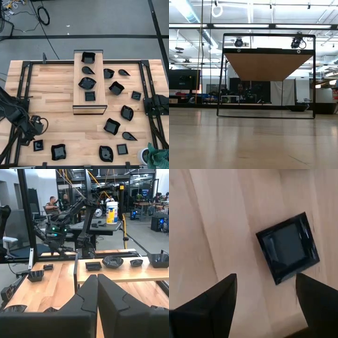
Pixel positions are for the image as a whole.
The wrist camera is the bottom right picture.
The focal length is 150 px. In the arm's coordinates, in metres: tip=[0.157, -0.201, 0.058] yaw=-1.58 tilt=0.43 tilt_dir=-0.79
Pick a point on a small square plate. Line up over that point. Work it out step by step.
Small square plate: at (288, 247)
Spot straight below the gripper: (244, 269)
Gap right in the image ≈ 0.052 m
Gap up in the image ≈ 0.024 m
Image right, in the arm's axes = (cos(yaw), sin(yaw)) = (cos(-1.58), sin(-1.58)) = (-0.009, -1.000)
Image up, in the arm's axes = (-sin(yaw), cos(yaw)) = (1.000, -0.009)
Move = gap right × image right + gap up × image up = 0.052 × (-0.009, -1.000) + 0.024 × (1.000, -0.009) = (0.024, -0.052) m
New position = tip + move = (0.157, -0.201) + (0.024, -0.052) = (0.181, -0.253) m
Length of the move = √(0.024² + (-0.052)²) = 0.057 m
Lined up already (within 0.02 m)? 0.057 ≥ 0.02, so no
